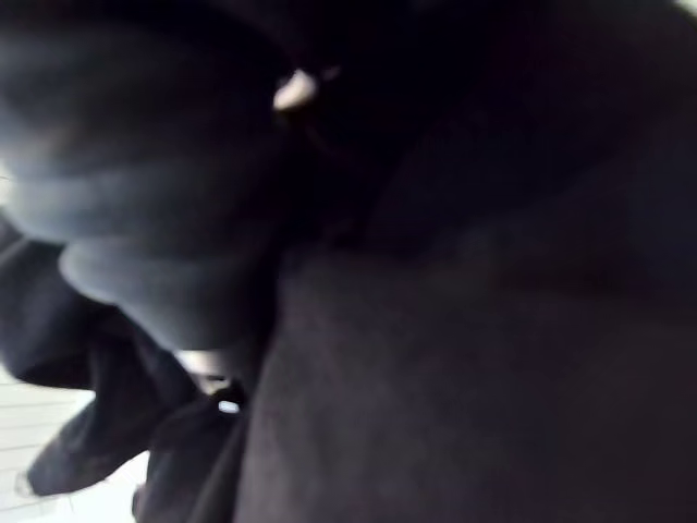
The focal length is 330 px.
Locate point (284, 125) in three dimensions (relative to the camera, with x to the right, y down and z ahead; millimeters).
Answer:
(-10, -27, 60)

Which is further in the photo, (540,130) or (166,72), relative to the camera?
(540,130)

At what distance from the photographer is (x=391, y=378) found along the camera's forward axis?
5.0 cm

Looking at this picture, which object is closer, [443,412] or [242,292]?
[443,412]

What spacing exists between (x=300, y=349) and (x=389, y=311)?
0.76 inches

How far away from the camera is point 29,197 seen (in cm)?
5.0

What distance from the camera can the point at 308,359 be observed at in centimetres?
6.2

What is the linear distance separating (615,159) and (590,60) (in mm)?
25

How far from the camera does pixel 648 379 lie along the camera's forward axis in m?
0.040

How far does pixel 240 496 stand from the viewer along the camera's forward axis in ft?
0.222

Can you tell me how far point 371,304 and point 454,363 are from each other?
0.017 metres

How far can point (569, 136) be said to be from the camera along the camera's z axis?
6.6cm

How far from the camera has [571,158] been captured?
0.064 metres

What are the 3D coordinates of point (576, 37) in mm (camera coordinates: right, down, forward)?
(51, -50, 69)

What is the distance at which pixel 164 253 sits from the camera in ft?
0.186

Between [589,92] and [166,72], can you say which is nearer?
[166,72]

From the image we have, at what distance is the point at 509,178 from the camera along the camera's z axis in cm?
6.5

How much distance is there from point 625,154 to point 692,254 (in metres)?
0.021

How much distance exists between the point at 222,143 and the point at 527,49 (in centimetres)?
6.9

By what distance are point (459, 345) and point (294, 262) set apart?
0.117ft

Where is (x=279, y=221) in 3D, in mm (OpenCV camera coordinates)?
(-12, -10, 65)
